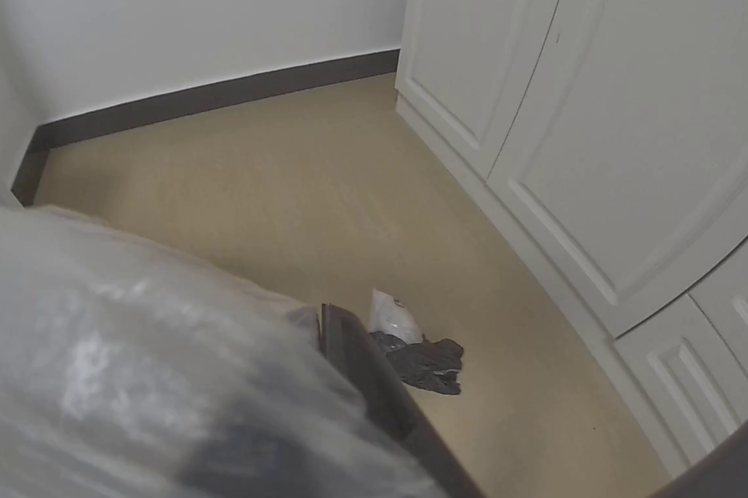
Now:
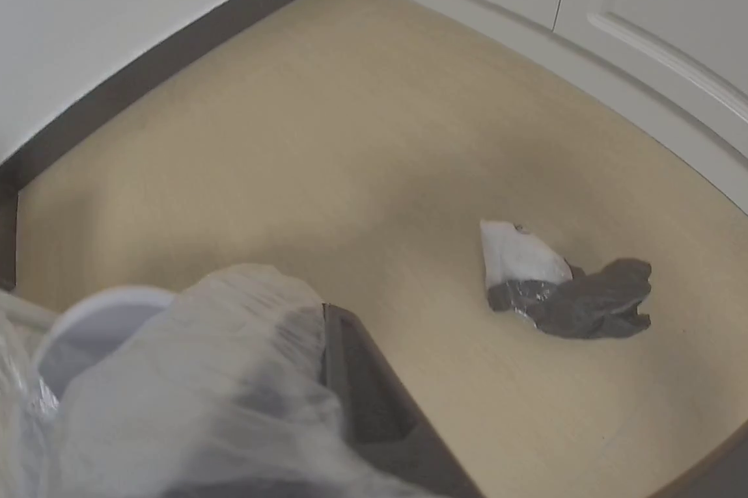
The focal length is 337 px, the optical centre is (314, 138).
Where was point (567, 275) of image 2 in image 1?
[417, 341]
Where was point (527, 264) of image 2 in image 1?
[393, 325]
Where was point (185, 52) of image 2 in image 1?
[223, 97]
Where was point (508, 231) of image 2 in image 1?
[388, 300]
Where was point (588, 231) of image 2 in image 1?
[453, 325]
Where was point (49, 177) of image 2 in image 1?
[82, 147]
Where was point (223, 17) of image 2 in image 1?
[260, 82]
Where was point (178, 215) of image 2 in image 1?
[180, 217]
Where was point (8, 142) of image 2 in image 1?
[60, 109]
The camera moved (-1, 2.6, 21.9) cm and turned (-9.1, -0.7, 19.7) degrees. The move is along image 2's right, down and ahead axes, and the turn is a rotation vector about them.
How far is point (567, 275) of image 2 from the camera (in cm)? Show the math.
In image 1: (417, 341)
Lens distortion: too large to triangulate
Estimated depth: about 27.7 cm
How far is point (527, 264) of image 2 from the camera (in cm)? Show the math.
In image 1: (393, 325)
Lens distortion: too large to triangulate
Estimated depth: about 29.4 cm
